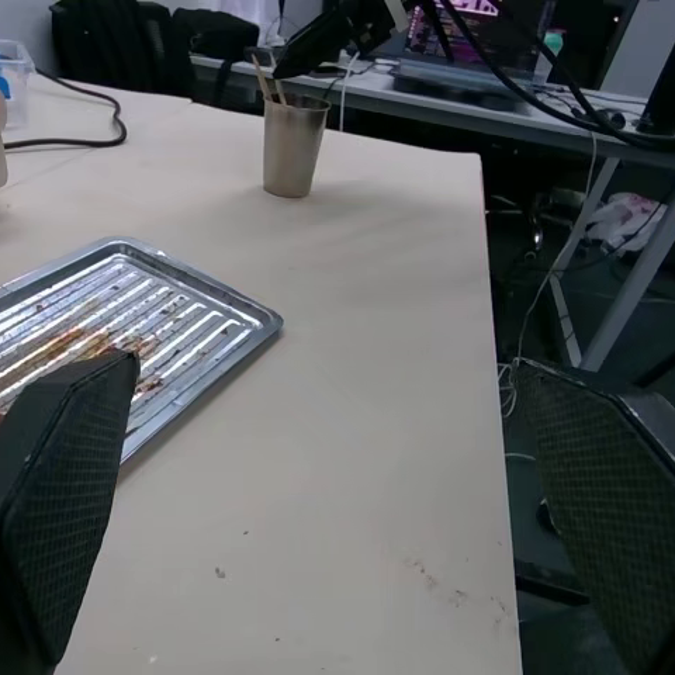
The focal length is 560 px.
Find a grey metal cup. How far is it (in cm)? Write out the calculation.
Location: (293, 127)
Opposite edges: (276, 195), (299, 96)
Apparent span = sqrt((299 - 276)^2 + (195 - 96)^2) = 102 px
True span ≈ 9.0 cm
Depth = focal length * true span / apparent span = 560 * 9.0 / 102 = 49.4 cm
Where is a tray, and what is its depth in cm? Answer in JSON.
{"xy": [121, 294], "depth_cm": 34.2}
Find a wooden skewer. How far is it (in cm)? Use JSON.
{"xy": [262, 80], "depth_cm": 48.6}
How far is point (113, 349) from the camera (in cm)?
30.0
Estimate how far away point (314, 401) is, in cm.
29.2
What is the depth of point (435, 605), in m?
0.205
